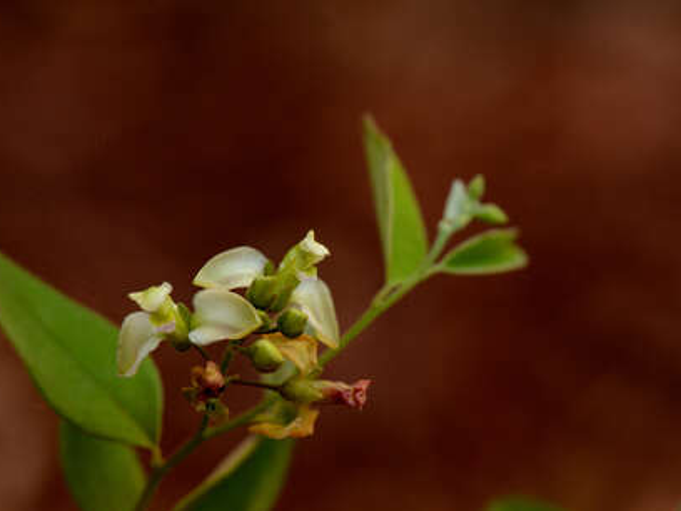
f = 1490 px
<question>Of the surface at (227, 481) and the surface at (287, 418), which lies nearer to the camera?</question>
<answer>surface at (287, 418)</answer>
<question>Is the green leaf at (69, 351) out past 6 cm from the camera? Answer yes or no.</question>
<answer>yes</answer>
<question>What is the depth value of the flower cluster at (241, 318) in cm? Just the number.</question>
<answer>10.9</answer>
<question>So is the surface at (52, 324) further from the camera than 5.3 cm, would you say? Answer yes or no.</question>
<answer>yes</answer>
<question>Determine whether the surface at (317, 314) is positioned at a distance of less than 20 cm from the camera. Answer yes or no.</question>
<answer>yes</answer>
